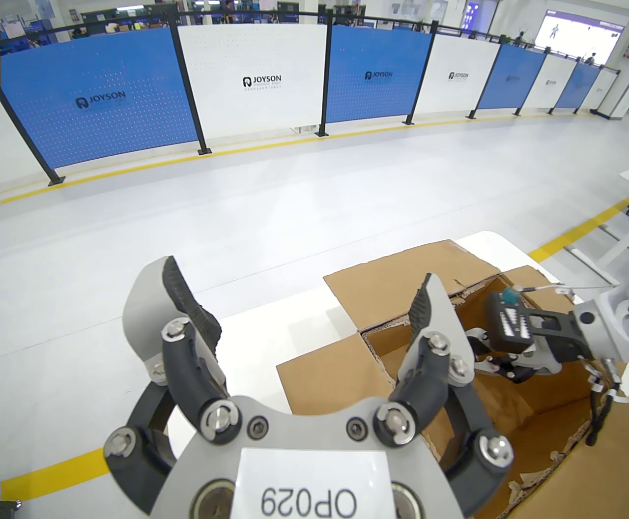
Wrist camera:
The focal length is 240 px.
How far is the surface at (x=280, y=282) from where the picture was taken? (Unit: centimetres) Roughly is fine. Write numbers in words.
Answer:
One hundred thirty-seven centimetres.
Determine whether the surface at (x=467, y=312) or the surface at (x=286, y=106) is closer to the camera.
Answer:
The surface at (x=467, y=312).
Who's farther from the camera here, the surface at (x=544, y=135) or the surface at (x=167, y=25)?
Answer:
The surface at (x=544, y=135).
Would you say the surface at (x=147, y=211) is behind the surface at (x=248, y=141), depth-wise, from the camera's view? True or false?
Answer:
False.
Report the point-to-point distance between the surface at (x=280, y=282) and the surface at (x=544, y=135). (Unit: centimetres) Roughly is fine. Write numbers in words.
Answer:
Five hundred twelve centimetres.
